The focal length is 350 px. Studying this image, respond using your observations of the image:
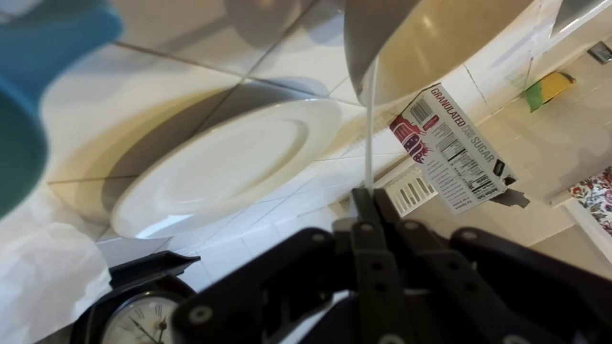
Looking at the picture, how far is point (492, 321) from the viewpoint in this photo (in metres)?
0.075

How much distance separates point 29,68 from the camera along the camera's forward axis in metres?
0.069

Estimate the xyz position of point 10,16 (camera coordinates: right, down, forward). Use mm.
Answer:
(-101, -53, 120)

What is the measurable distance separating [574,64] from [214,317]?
135.4 cm

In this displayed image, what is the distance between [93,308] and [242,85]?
0.328m

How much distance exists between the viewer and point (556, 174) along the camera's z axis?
1.130 metres

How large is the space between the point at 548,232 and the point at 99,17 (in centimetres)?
138.5

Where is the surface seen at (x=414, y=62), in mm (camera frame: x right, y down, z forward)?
(68, -70, 223)

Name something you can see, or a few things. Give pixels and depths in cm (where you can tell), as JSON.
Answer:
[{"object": "white plate", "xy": [229, 163], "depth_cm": 31.3}, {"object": "white spoon", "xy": [370, 138]}, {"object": "bowl", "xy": [445, 43], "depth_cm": 21.7}]

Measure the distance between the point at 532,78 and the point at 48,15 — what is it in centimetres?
112.4

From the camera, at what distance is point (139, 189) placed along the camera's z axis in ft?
0.758

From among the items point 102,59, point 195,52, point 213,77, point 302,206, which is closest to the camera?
point 102,59

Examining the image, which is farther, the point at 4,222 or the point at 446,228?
the point at 446,228

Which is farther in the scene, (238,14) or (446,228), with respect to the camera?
(446,228)

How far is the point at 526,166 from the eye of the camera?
117.8 cm

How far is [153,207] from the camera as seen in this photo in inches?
11.03

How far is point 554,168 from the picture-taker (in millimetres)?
1131

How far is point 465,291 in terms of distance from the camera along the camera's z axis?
8.7 centimetres
